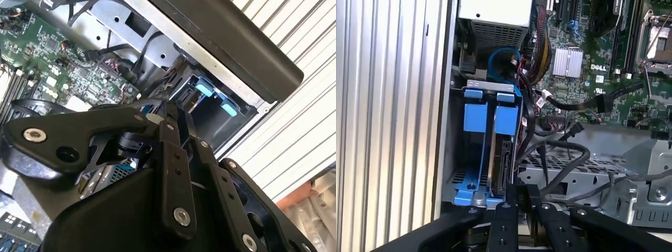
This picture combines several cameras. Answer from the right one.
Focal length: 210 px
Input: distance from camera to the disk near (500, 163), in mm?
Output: 208 millimetres.
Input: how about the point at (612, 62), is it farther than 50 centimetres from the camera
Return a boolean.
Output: False
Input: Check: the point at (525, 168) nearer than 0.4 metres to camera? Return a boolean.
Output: True
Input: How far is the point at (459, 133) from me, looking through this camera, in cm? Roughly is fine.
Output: 28 centimetres.
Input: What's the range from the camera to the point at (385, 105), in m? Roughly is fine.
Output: 0.34 metres.
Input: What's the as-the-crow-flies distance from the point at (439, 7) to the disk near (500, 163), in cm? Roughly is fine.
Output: 28 centimetres.
